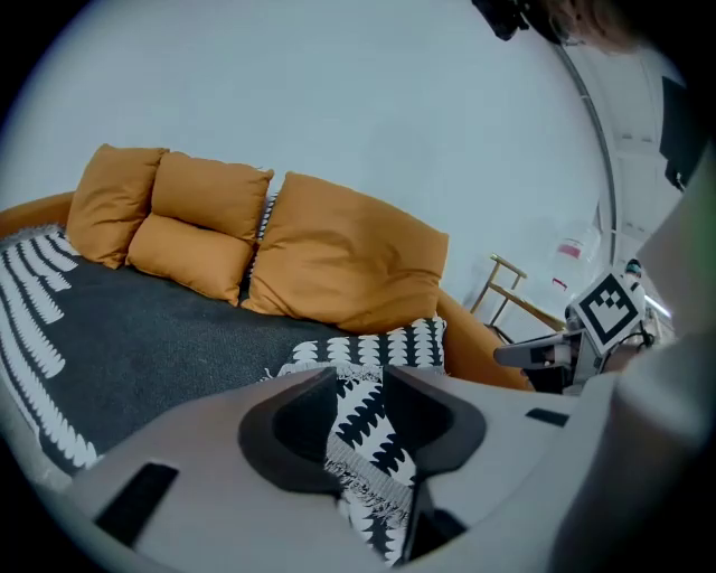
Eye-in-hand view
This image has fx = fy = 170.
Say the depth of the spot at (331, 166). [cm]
Approximately 45 cm.
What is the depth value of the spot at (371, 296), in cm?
Approximately 40 cm.
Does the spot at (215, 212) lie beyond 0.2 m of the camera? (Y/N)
Y.
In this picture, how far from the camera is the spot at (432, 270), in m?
Approximately 0.46 m.
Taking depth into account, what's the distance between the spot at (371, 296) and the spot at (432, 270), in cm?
Approximately 20 cm.
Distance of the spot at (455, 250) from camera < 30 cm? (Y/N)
N.
